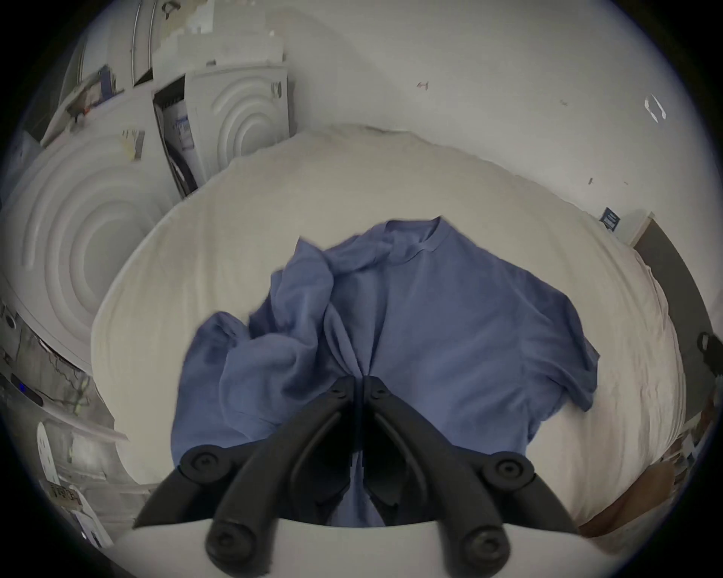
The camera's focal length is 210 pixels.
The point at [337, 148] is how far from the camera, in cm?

It's about 53 centimetres away.

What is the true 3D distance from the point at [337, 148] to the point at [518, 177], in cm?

I'd say 74 centimetres.

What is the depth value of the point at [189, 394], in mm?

I'd estimate 157 millimetres.

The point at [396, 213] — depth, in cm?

The depth is 34 centimetres.

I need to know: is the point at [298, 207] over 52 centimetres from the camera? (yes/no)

No

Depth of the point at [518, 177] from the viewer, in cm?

It's 65 centimetres away.

